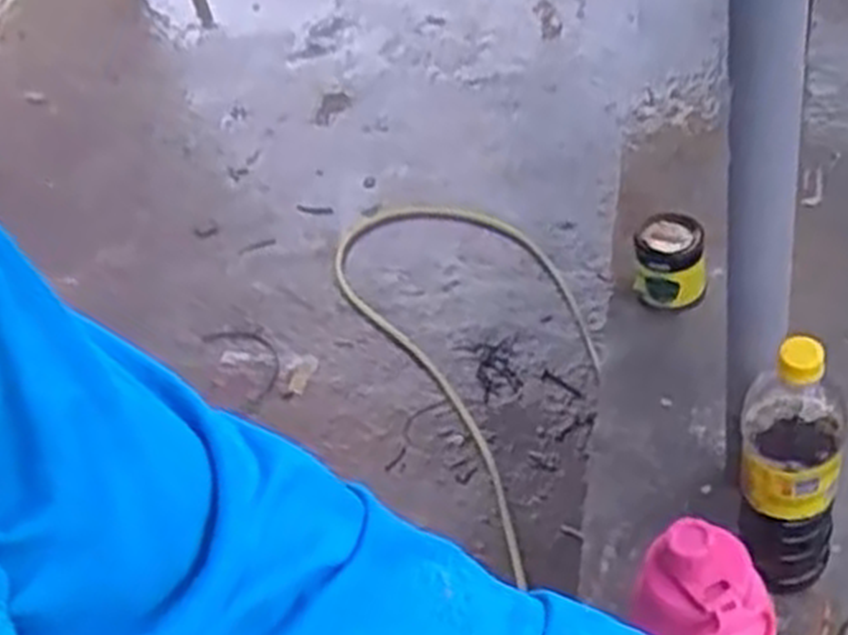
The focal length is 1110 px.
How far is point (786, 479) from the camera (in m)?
0.82
